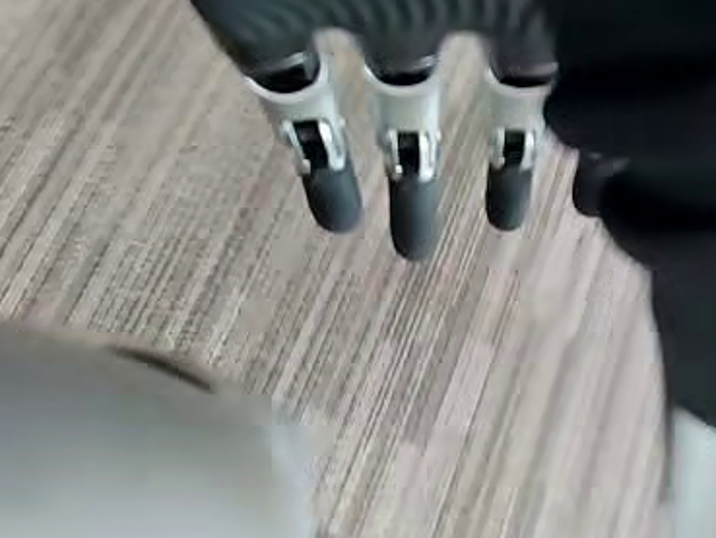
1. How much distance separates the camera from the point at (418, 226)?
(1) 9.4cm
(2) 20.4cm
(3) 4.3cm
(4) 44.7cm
(2)
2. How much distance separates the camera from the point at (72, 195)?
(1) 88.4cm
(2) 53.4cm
(2)
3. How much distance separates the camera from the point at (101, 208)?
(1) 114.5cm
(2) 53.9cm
(2)
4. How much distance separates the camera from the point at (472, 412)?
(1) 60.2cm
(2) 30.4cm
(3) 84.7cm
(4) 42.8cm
(1)
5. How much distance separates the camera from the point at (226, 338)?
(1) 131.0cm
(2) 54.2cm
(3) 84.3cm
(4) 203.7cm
(2)
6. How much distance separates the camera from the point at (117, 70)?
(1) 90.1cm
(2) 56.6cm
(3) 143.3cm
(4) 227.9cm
(2)
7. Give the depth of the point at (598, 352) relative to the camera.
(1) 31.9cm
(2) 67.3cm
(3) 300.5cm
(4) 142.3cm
(2)
